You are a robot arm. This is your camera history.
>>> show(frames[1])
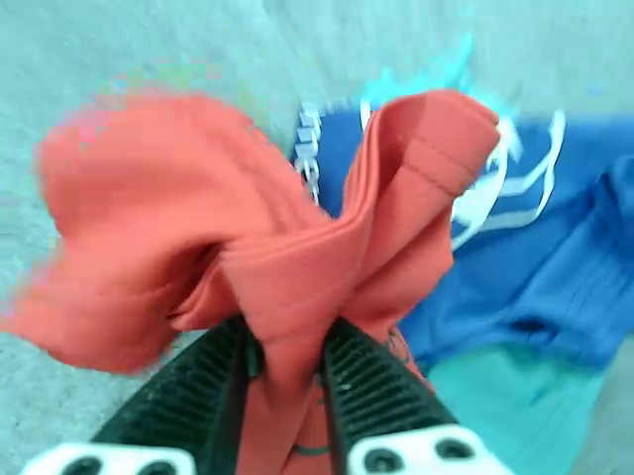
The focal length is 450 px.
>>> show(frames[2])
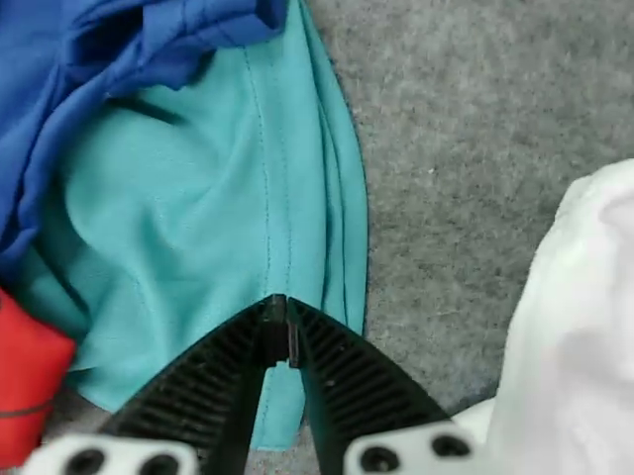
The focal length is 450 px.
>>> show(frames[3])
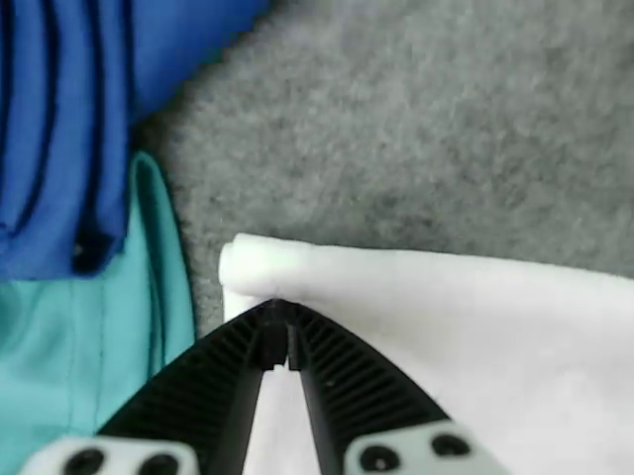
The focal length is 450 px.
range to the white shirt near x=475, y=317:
11.8 cm.
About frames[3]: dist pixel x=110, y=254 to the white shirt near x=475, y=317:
9.1 cm.
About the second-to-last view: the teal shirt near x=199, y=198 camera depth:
13.9 cm.
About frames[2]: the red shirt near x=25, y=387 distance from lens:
13.4 cm.
